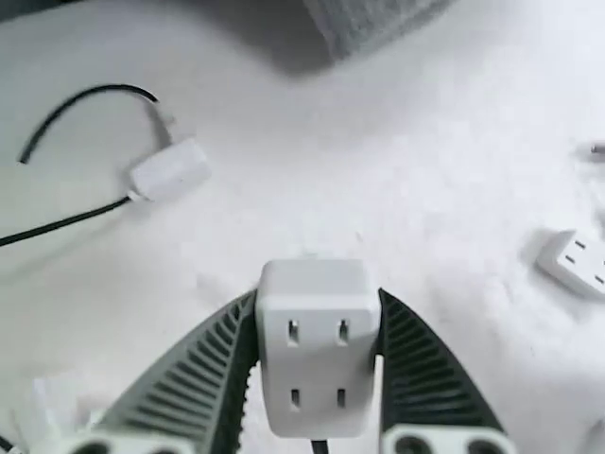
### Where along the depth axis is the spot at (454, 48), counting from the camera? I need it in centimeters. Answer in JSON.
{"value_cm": 32}

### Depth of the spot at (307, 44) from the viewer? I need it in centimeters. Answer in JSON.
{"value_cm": 32}

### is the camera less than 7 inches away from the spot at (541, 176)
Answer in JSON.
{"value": false}

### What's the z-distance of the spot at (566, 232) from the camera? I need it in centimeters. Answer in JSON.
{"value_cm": 28}

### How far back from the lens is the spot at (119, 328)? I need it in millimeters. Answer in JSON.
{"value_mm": 282}

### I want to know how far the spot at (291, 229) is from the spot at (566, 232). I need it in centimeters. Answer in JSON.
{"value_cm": 18}

